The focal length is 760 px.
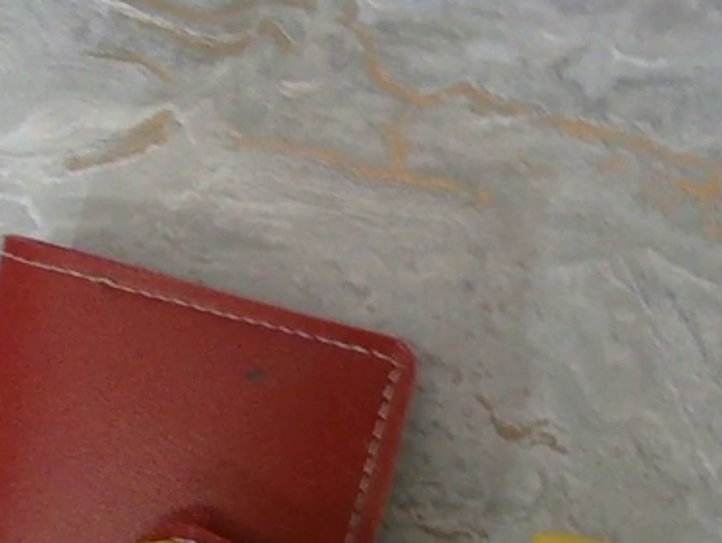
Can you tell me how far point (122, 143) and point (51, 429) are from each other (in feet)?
0.18

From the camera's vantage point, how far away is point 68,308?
0.415 feet

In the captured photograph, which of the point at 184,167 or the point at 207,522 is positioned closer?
the point at 207,522

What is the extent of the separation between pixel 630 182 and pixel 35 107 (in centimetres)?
11.3

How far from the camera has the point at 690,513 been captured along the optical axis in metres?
0.12

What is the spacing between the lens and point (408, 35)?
0.14 metres

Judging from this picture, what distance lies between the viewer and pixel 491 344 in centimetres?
12.7

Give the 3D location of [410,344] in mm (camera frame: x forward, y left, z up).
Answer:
(129, -8, -13)

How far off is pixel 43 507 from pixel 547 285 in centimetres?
9.2

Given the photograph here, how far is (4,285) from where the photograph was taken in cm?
12.9

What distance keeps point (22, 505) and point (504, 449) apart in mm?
82

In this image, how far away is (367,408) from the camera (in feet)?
0.39

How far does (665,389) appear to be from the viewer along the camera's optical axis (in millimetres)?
120

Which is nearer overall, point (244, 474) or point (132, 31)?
point (244, 474)

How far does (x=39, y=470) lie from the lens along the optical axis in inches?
4.92

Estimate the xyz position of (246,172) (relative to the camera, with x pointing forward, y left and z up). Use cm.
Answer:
(13.8, 2.1, 1.8)

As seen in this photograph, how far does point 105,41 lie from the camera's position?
14.7 centimetres

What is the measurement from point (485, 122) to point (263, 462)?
0.07 m

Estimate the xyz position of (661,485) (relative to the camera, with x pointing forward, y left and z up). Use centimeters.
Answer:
(11.9, -4.8, -3.4)

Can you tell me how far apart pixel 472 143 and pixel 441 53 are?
17 millimetres
